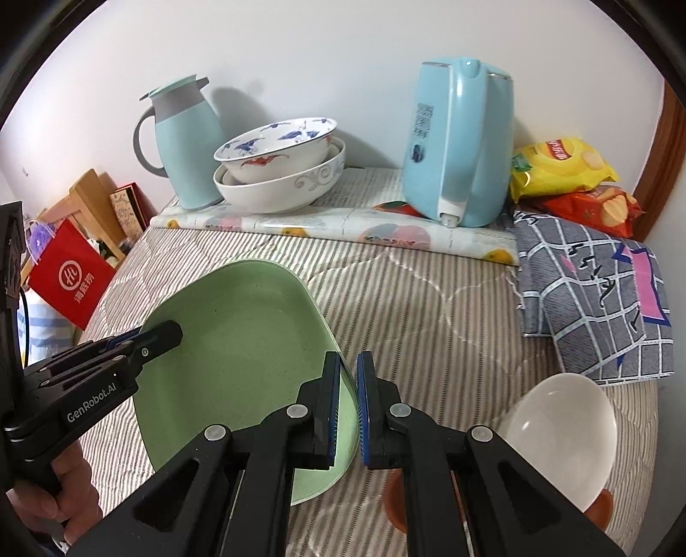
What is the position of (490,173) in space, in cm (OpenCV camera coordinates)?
(15.8, -13.2, 24.2)

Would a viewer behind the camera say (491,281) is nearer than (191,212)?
Yes

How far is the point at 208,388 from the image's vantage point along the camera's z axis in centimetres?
15.2

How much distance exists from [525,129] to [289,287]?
1.409ft

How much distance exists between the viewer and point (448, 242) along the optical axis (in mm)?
272

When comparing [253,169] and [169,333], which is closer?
[169,333]

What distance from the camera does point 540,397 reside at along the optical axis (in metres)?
0.145

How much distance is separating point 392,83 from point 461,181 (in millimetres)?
235

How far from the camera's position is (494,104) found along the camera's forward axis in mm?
185

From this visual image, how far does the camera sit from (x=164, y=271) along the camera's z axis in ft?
1.096

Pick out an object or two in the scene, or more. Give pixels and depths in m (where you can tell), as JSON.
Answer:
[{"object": "plate", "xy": [240, 351], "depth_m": 0.159}, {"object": "orange-brown dish", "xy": [396, 509], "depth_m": 0.137}, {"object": "red bag", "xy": [68, 279]}, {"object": "white bowl", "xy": [565, 432]}, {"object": "checked cloth", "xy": [600, 291]}]

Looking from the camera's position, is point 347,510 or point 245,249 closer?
point 347,510

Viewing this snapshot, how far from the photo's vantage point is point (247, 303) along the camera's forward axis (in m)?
0.165

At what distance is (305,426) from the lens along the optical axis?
0.238 ft

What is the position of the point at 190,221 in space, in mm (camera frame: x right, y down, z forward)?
(-258, -115, 365)

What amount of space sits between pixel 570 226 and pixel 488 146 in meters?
0.129

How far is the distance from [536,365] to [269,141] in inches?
19.19

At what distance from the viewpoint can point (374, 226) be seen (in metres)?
0.293
